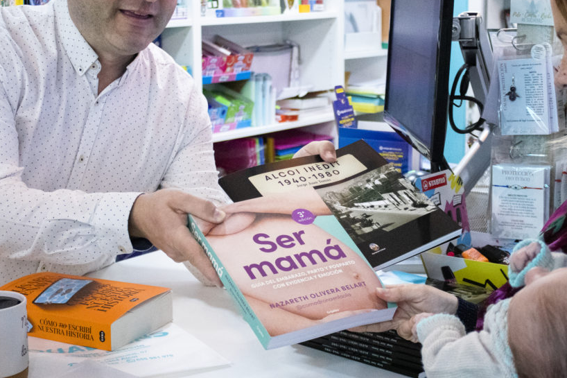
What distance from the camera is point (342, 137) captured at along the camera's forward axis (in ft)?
7.24

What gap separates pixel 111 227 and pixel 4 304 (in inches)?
13.9

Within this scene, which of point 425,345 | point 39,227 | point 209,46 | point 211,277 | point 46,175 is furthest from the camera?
point 209,46

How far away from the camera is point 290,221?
1.15 meters

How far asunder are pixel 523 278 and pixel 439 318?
134 millimetres

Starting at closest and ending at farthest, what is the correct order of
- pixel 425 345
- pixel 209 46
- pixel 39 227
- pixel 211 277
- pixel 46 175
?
pixel 425 345, pixel 211 277, pixel 39 227, pixel 46 175, pixel 209 46

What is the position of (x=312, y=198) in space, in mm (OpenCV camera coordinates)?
(45, 15, 1199)

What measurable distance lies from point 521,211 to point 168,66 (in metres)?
0.98

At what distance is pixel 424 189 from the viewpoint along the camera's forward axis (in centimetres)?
152

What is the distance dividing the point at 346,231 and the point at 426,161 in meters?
2.47

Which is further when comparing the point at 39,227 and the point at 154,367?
the point at 39,227

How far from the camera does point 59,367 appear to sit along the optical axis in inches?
45.1

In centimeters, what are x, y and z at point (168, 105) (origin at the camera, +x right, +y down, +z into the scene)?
(-29, -21, 195)

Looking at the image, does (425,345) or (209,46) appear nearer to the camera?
(425,345)

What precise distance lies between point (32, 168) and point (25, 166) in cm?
2

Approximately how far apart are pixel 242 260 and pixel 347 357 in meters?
0.24

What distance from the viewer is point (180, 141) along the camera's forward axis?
195cm

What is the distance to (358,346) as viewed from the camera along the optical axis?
1159 millimetres

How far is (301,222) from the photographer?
1.15m

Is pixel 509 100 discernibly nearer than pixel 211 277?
No

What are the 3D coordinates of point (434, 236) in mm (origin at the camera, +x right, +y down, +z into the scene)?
(226, 71, 1143)

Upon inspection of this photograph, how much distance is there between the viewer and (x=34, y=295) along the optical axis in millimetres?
1277

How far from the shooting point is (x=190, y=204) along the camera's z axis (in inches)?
47.1
